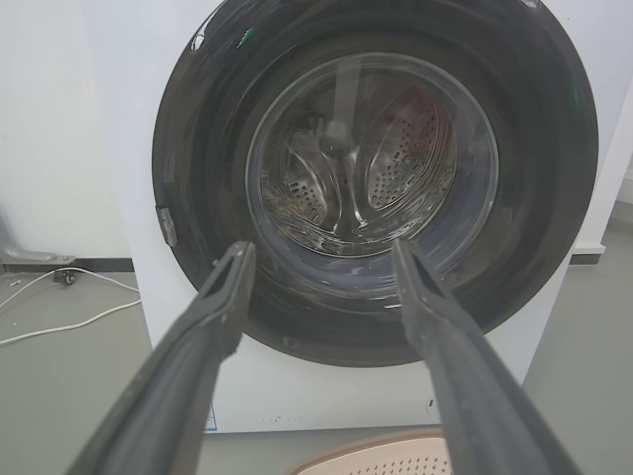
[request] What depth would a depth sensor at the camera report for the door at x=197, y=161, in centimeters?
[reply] About 39.2 cm.
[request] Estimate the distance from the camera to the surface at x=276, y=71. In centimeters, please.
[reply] The camera is 36.1 cm from the surface at x=276, y=71.
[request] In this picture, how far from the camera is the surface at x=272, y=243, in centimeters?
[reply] It's about 48.3 cm away.
